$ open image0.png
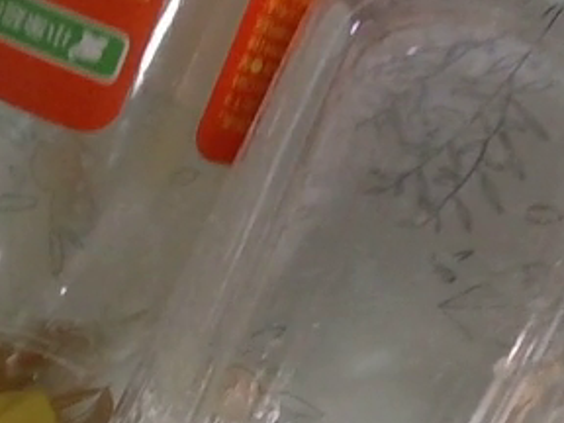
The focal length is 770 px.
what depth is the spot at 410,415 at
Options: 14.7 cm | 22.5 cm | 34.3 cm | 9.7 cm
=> 9.7 cm
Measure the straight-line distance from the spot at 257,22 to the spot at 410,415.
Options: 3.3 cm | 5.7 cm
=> 5.7 cm
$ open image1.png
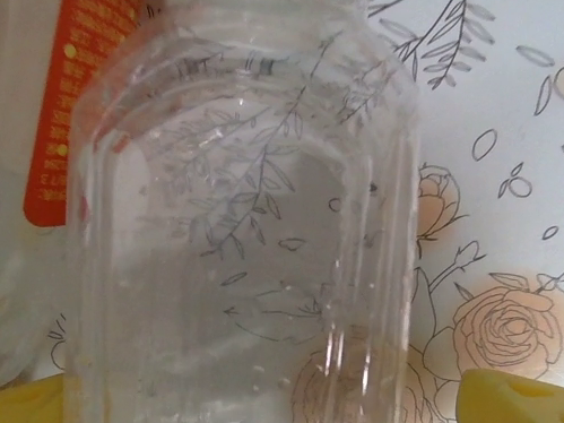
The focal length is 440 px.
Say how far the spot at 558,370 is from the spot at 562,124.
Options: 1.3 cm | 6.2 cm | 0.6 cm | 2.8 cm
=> 6.2 cm
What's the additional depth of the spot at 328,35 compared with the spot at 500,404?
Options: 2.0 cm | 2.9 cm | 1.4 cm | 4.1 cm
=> 4.1 cm
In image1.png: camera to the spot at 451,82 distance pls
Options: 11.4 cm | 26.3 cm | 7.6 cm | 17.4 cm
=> 11.4 cm
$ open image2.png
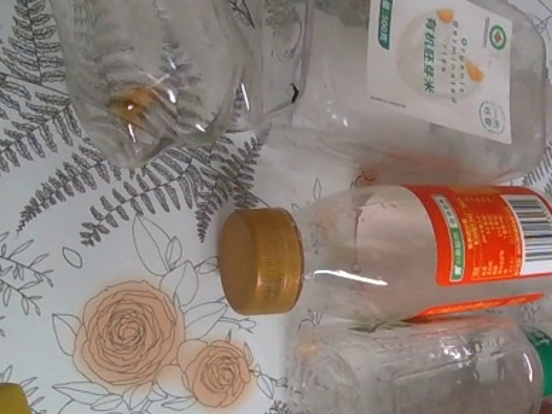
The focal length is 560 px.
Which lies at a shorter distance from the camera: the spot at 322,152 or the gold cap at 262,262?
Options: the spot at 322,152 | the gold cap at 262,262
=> the gold cap at 262,262
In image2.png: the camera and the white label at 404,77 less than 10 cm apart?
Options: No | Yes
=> No
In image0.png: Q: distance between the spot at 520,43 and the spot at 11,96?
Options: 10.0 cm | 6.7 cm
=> 6.7 cm
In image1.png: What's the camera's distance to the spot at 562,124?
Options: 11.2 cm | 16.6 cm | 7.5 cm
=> 11.2 cm
